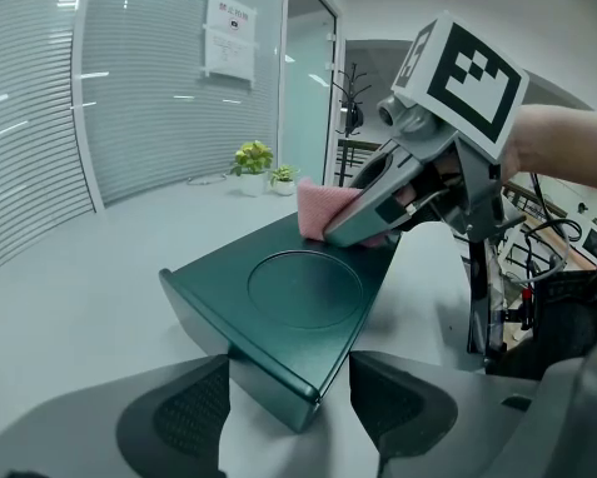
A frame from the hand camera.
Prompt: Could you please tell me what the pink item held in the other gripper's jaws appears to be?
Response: A pink cloth or sponge

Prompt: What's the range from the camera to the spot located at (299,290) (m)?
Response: 0.125 metres

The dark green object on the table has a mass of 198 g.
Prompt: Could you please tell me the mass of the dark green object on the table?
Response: 198 g

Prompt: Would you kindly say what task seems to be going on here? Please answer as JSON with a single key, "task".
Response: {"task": "wiping a dark green object with a pink cloth or sponge"}

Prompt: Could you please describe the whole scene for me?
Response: Two grippers are working over a white table, one near the camera at a dark green object with a circular outline on its surface, and the other holding something pink against it. Two small potted plants stand at the back of the table near a glass partition with blinds and a posted sign. On the right, a person's arm is visible along with some cables and a dark coat stand.

